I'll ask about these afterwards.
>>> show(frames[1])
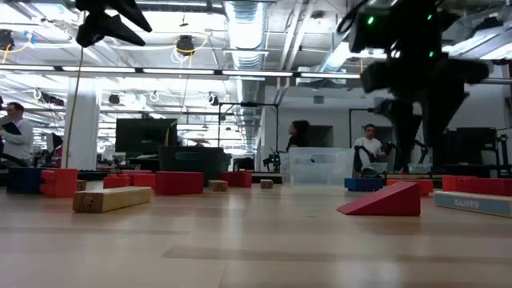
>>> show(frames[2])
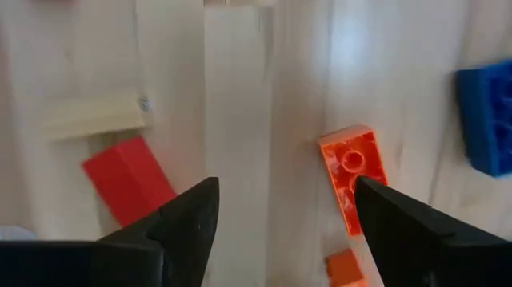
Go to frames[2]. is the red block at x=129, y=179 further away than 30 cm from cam No
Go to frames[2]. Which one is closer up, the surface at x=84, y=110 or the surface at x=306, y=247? surface at x=84, y=110
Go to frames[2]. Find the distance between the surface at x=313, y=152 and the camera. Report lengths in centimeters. 17.9
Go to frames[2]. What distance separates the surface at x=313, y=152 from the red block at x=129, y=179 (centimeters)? 12.1
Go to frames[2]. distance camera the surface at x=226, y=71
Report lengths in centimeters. 17.0
